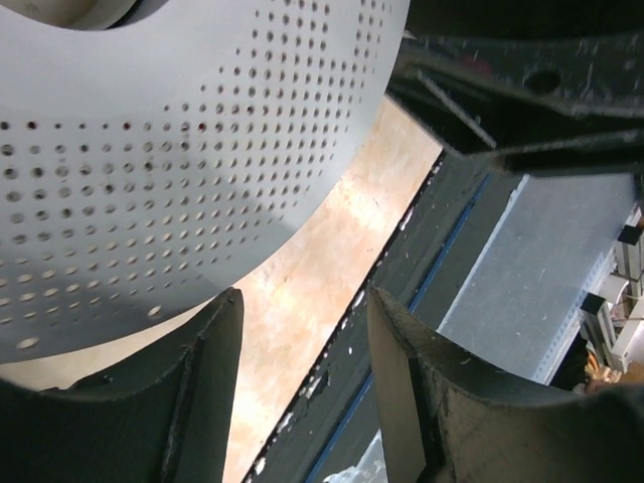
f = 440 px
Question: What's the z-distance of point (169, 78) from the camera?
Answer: It's 9.7 cm away.

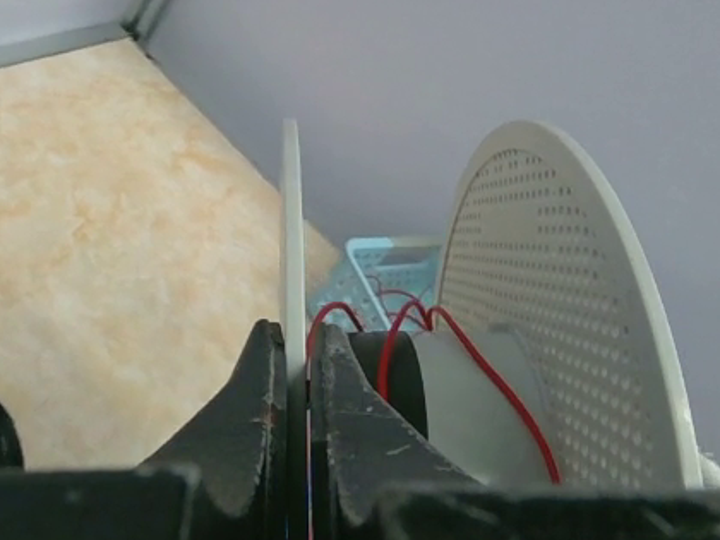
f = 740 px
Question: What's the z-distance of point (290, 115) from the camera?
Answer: It's 82.3 cm away.

